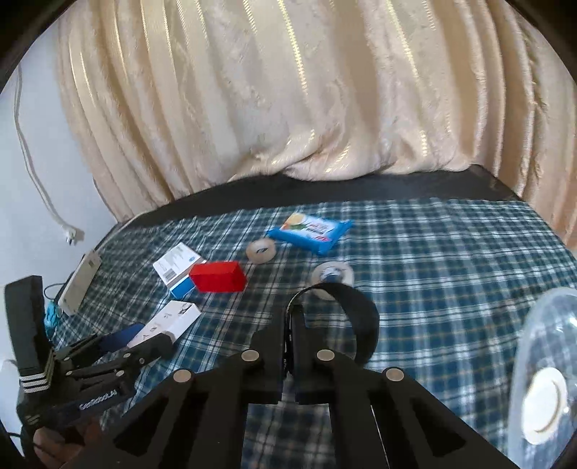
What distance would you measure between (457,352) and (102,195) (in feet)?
3.319

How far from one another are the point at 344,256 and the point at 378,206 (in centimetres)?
12.6

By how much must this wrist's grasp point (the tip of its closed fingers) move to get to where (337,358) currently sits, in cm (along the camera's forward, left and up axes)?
(-5.3, -1.7, -0.3)

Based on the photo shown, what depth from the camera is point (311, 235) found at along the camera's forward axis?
0.266 m

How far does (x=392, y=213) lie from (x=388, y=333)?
196 millimetres

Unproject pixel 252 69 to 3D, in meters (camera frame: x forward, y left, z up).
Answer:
(0.322, 0.072, 0.362)

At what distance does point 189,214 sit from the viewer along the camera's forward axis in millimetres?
472

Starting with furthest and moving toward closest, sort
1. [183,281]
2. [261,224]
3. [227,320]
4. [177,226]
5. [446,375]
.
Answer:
[177,226]
[261,224]
[183,281]
[227,320]
[446,375]

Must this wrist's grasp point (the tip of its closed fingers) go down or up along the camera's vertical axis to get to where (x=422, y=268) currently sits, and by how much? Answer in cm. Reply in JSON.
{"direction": "up", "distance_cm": 2.1}

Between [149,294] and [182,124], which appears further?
[182,124]

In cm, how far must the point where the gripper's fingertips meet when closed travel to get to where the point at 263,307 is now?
10.3

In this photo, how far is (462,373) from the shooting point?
11.9 centimetres

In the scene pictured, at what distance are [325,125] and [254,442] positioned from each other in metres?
0.483

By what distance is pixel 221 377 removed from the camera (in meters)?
0.067

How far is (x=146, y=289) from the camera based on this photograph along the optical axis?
0.295m

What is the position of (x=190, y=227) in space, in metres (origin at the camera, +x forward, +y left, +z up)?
(0.420, 0.201, 0.054)

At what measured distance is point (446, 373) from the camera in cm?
12.5

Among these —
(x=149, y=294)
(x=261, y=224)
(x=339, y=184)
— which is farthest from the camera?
(x=339, y=184)

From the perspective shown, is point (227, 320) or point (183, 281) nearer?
point (227, 320)

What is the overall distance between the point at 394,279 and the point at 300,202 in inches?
8.87

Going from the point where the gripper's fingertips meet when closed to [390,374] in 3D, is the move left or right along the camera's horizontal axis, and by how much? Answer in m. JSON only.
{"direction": "right", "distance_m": 0.035}

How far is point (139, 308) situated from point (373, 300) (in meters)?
0.311

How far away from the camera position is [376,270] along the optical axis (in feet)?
0.746

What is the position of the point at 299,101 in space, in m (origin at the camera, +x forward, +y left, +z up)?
(0.365, -0.019, 0.300)

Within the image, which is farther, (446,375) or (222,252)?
(222,252)

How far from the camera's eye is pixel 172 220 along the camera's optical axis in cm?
46.4

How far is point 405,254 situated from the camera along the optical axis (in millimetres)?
234
